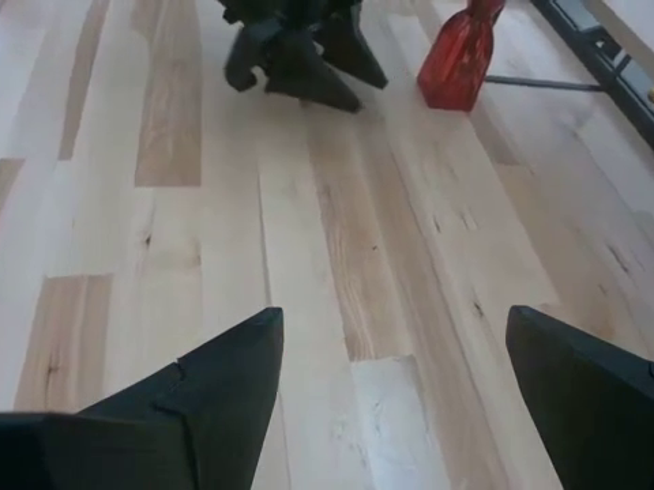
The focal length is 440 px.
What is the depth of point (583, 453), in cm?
7.7
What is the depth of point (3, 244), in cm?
26.9
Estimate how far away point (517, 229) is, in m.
0.376
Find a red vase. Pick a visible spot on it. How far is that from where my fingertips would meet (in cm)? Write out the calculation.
Where the fingertips would meet: pixel (397, 322), depth ≈ 10.9 cm
Red vase: pixel (451, 75), depth ≈ 43.2 cm
Ahead = object depth - fingertip depth = 43.2 - 10.9 = 32.3 cm
Right of the fingertips ≈ 8.5 cm
Down from the fingertips ≈ -18.7 cm
Distance = √(ahead² + right² + down²) = √(32.3² + 8.5² + (-18.7)²) = 38.3 cm
